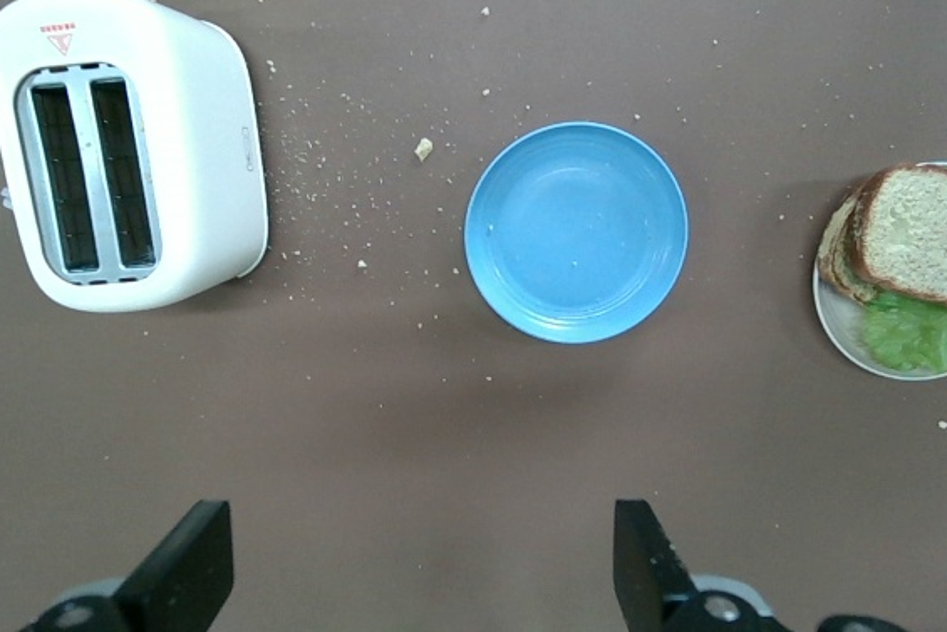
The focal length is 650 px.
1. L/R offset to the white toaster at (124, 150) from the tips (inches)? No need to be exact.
9 in to the left
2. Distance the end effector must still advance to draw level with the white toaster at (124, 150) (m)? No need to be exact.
0.30 m
